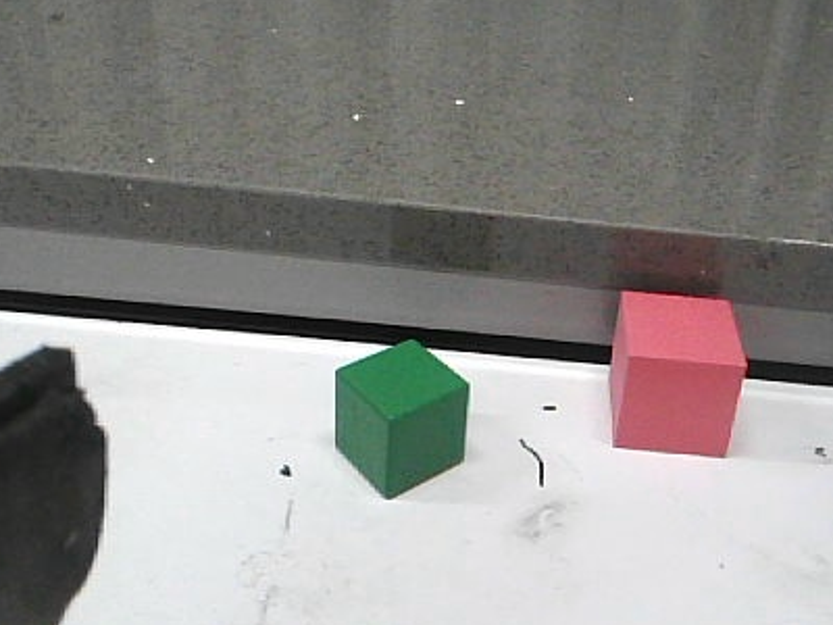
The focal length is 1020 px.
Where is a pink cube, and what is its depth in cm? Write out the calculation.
Position in the image: (677, 357)
Edge pixels: (672, 450), (684, 296)
Apparent span = sqrt((684 - 672)**2 + (450 - 296)**2) = 154 px
Physical span ~ 8.1 cm
Distance from the camera = focal length * physical span / apparent span = 1020 * 8.1 / 154 = 53.6 cm
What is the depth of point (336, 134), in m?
0.630
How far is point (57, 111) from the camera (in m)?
0.624
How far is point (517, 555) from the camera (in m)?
0.467
